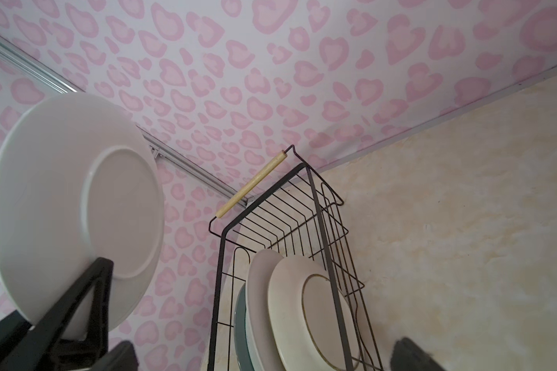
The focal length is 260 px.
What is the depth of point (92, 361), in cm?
19.1
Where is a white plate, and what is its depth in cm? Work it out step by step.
Position in the image: (75, 192)
Endpoints: (70, 286), (83, 93)
Size in pixels = sqrt((83 - 70)**2 + (286 - 93)**2) = 193 px
True size ~ 13.5 cm
Depth = focal length * true size / size in pixels = 260 * 13.5 / 193 = 18.2 cm
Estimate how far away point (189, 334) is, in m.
0.881
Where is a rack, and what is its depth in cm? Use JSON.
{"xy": [277, 227], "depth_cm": 77.9}
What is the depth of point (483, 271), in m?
0.373
